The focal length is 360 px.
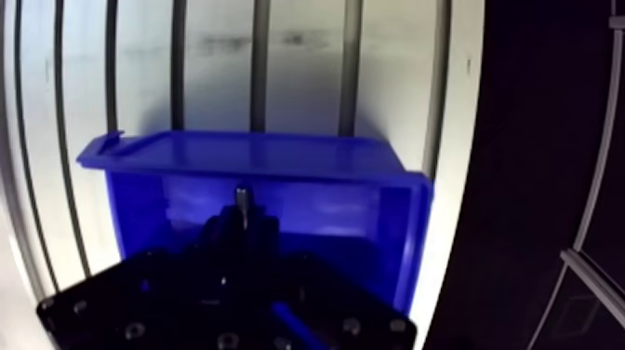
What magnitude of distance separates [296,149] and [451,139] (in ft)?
0.302

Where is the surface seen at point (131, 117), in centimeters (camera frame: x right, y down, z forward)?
(-11.2, -4.2, 20.2)

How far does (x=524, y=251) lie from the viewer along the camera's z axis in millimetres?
1201

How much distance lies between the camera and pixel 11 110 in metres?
0.208

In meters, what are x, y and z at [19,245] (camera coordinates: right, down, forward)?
(-0.260, 0.054, 0.239)

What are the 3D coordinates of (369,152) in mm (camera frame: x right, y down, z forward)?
(29, -15, 166)

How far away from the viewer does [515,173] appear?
43.16 inches

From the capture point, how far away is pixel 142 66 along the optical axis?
0.191m

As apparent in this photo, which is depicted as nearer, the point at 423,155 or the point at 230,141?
the point at 230,141

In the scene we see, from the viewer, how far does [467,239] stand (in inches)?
46.93

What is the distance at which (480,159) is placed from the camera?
1.089 m

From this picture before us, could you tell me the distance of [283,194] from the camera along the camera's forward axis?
0.682ft

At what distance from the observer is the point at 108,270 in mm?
114

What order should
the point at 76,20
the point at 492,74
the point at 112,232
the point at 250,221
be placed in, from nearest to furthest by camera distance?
the point at 250,221, the point at 76,20, the point at 112,232, the point at 492,74

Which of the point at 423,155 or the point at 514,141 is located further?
the point at 514,141

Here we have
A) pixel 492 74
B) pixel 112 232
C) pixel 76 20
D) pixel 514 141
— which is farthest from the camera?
pixel 514 141

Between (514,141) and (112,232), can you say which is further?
(514,141)

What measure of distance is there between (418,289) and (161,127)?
0.197 m

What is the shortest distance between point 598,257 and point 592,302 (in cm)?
31.3

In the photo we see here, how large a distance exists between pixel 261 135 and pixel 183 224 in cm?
8.1

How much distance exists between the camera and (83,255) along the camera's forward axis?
0.811 ft

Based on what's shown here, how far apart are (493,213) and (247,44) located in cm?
120.6

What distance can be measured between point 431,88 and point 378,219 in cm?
8.1
